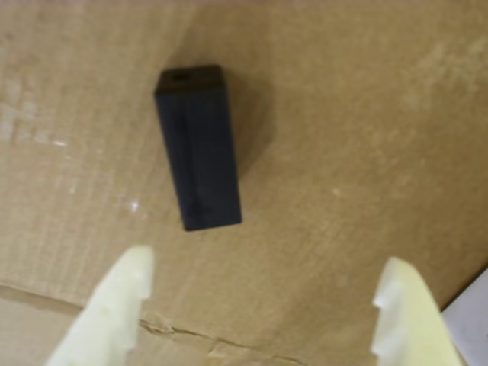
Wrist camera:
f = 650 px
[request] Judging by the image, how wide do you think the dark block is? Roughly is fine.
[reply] 14 mm
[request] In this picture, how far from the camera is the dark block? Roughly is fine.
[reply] 128 mm
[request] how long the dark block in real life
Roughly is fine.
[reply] 36 mm
